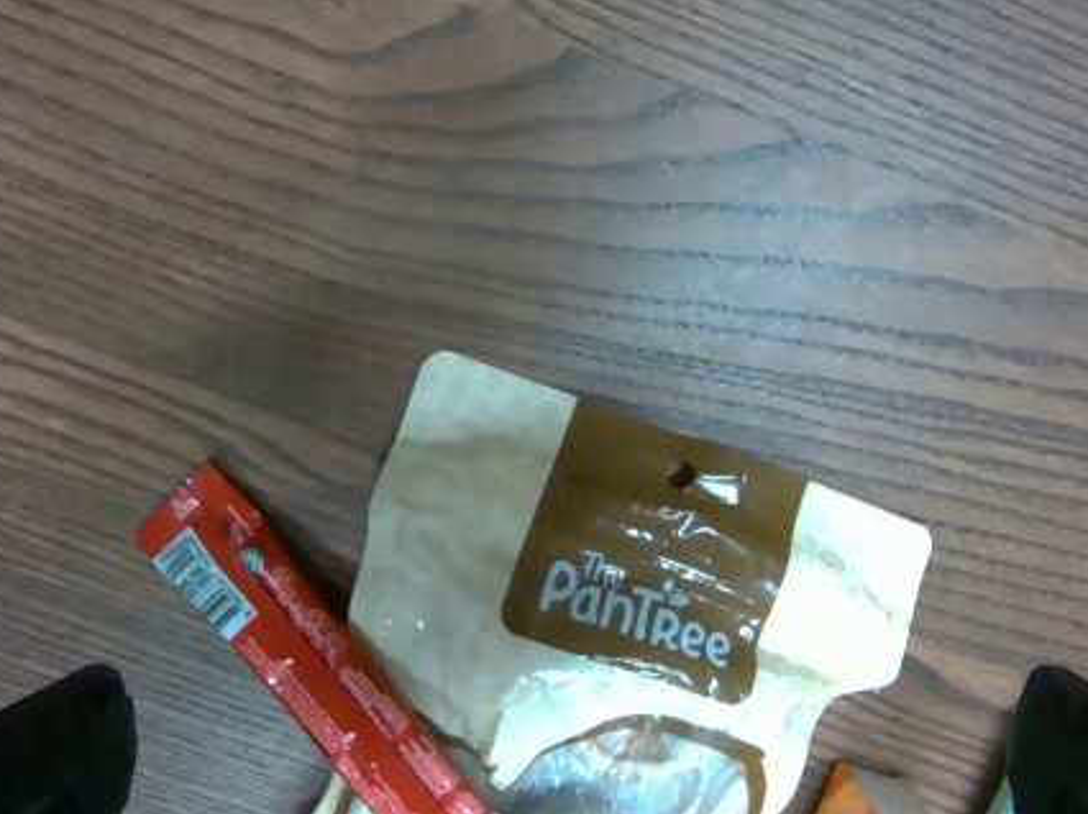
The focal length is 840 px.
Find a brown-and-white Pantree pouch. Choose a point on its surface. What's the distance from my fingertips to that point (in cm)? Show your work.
Where the fingertips would meet: pixel (549, 714), depth ~ 9.5 cm
Brown-and-white Pantree pouch: pixel (625, 600), depth ~ 22.0 cm
Ahead = object depth - fingertip depth = 22.0 - 9.5 = 12.5 cm
Right of the fingertips ~ 1.9 cm
Down from the fingertips ~ 1.4 cm
Straight-line distance = sqrt(ahead**2 + right**2 + down**2) = sqrt(12.5**2 + 1.9**2 + 1.4**2) = 12.7 cm
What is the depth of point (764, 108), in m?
0.22
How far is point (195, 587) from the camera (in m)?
0.23
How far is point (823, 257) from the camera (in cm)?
22.9
